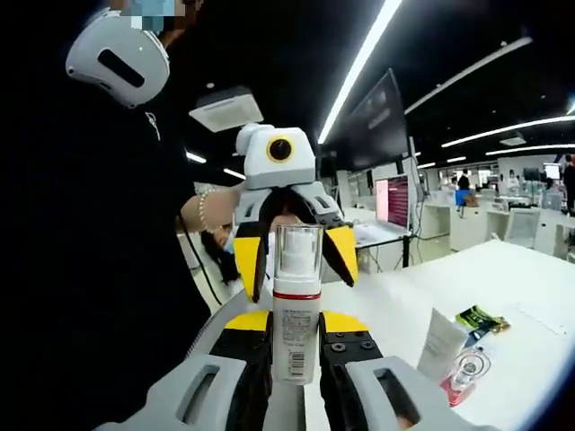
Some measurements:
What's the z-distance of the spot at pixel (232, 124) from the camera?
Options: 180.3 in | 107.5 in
107.5 in
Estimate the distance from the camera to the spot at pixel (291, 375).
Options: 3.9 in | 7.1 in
3.9 in
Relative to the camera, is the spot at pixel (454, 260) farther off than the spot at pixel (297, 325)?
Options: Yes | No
Yes
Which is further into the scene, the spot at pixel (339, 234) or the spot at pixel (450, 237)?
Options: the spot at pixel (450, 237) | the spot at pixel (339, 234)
the spot at pixel (450, 237)
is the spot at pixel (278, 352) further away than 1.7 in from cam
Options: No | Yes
Yes
